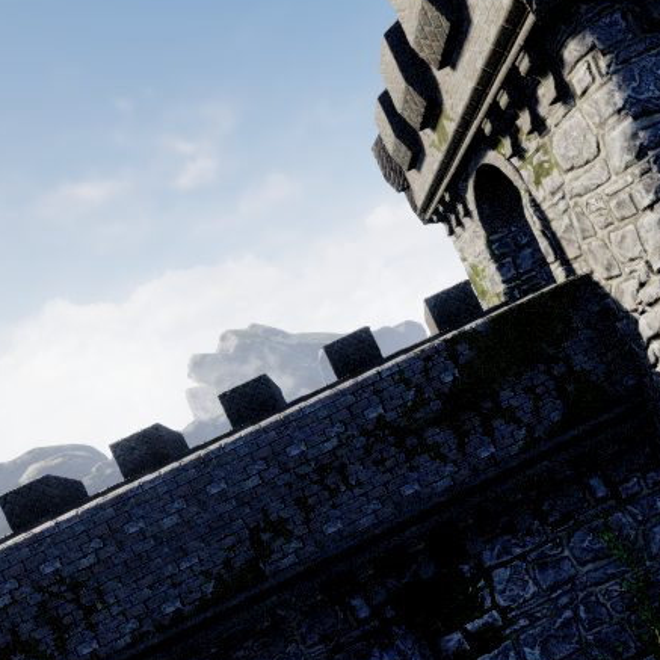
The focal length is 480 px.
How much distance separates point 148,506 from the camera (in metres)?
8.59

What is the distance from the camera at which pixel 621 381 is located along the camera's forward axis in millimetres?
8290

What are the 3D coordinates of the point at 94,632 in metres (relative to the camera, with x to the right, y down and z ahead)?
(-3.90, 5.10, 8.50)

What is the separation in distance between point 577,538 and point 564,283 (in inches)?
190

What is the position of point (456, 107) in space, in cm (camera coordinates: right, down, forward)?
(265, -455, 981)

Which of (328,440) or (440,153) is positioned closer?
(328,440)

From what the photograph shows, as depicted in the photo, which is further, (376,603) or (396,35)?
(396,35)

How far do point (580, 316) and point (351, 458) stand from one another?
489 centimetres

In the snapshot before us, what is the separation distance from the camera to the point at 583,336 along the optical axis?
8.38 meters

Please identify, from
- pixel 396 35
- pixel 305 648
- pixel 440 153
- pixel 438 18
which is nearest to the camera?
pixel 438 18

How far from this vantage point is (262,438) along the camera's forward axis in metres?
8.57

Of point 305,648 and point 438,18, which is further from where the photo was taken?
point 305,648

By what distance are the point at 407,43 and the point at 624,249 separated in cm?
678

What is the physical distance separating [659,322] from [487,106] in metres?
4.90

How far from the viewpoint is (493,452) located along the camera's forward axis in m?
8.33

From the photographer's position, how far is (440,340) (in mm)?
8546

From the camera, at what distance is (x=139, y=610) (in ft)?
27.8

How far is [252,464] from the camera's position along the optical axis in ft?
28.0

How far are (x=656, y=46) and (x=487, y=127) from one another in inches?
133

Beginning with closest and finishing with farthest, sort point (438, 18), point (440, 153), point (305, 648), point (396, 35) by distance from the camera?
point (438, 18)
point (305, 648)
point (396, 35)
point (440, 153)

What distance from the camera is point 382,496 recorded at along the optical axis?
27.5 feet

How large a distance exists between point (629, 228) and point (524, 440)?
3927 millimetres

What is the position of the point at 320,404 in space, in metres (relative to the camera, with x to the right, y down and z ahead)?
(-0.11, 1.32, 8.55)
